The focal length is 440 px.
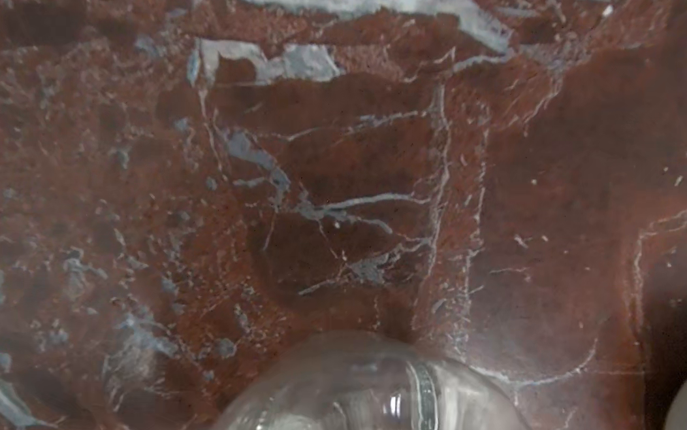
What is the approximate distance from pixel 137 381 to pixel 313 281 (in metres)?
0.055

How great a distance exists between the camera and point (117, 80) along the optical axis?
11.1 cm

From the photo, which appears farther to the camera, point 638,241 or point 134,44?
point 638,241

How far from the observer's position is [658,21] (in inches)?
5.01

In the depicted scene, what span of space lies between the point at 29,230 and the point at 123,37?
5.0 centimetres

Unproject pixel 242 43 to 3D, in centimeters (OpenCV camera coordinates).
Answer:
(-2.5, -3.8, 11.4)

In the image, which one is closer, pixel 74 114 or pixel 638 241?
pixel 74 114

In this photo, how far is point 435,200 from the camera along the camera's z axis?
0.405 feet

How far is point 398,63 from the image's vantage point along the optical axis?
0.119 m

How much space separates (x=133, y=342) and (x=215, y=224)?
38mm

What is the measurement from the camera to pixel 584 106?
0.416ft

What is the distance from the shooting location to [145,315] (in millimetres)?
116

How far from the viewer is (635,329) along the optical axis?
0.135 m

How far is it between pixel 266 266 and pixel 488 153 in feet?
0.221

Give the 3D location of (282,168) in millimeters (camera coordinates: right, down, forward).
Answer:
(-16, -10, 117)

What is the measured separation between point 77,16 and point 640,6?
5.60 inches

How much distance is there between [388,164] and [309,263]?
0.033 meters

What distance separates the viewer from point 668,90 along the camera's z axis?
0.425 ft

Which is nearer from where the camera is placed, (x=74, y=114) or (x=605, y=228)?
(x=74, y=114)

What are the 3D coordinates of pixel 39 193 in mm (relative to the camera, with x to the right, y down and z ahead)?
(-75, -4, 110)

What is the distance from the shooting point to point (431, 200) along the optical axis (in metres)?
0.123
